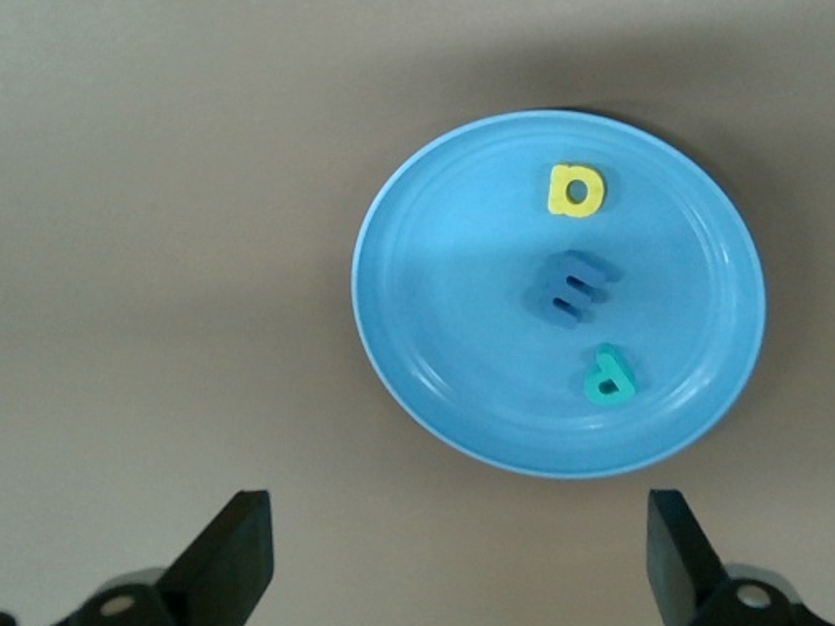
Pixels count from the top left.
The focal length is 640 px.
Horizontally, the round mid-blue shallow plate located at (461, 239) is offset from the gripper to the left.
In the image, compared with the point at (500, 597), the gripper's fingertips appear higher.
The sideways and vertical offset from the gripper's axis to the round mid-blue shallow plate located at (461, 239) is 0.4 in to the left and 2.4 in up.
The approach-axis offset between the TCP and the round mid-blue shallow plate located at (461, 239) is 6.3 in.
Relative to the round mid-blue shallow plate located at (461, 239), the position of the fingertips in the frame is lower.
